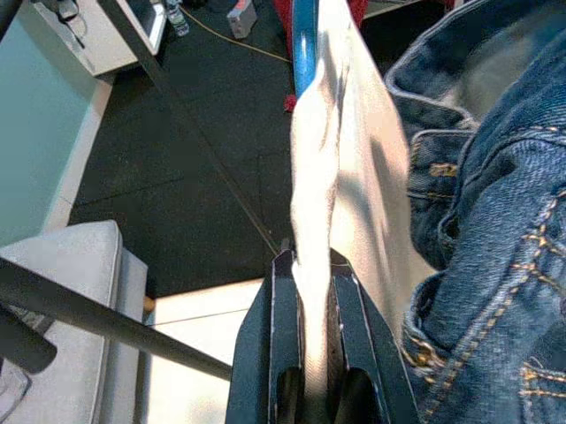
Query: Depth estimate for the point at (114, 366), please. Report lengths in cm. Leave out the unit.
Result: 64.1
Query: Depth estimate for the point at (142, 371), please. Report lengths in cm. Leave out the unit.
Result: 79.4
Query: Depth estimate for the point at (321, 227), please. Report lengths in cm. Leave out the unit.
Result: 8.3
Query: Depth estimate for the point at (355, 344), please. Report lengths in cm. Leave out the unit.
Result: 6.9
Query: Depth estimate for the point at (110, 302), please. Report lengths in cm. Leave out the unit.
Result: 65.0
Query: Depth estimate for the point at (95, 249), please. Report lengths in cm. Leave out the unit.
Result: 67.3
